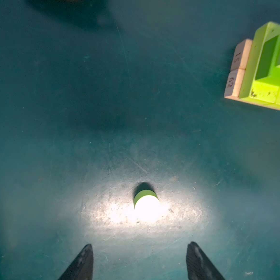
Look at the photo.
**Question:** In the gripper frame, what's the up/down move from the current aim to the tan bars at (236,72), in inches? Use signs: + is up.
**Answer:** 3.3

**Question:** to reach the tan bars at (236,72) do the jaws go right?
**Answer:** Yes.

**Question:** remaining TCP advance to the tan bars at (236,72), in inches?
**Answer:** 4.6

